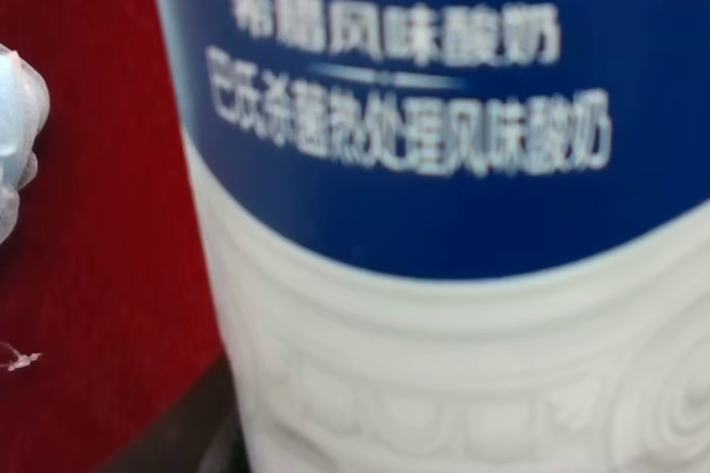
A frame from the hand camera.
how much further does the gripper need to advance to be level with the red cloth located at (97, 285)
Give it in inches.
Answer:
The gripper's remaining advance to be level with the red cloth located at (97, 285) is 9.1 inches.
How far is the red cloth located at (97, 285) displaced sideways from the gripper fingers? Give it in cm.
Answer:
To be in line with the red cloth located at (97, 285), the fingertips should slide 15.4 centimeters to the left.
